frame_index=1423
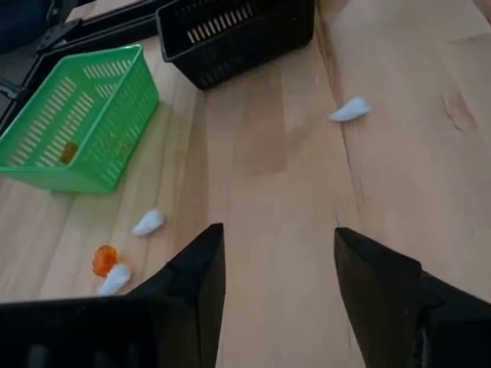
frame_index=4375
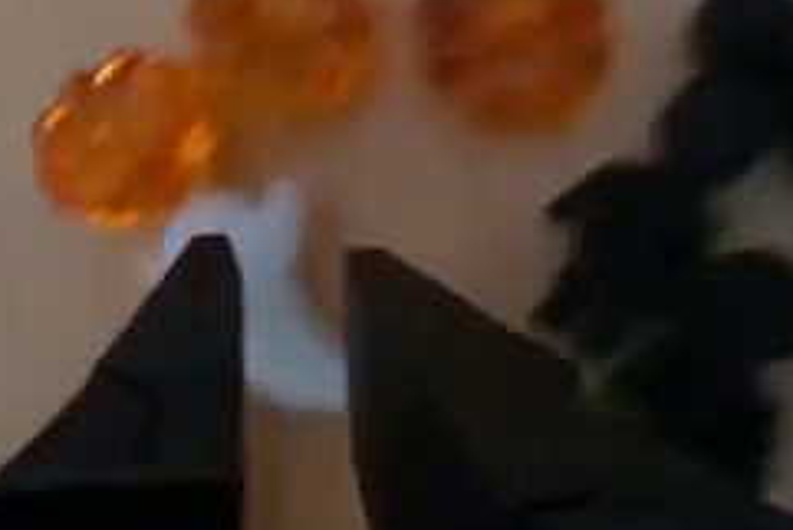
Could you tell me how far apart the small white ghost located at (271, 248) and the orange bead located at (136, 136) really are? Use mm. 21 mm.
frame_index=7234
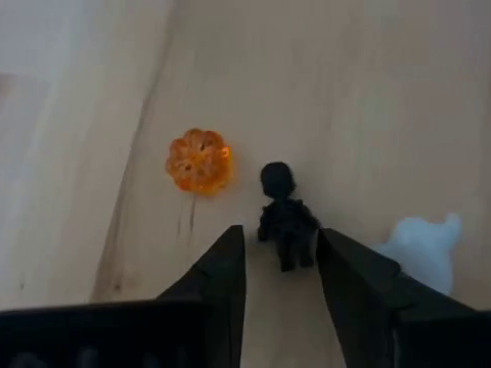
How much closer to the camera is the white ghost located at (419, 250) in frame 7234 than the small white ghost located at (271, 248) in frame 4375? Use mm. 23 mm.
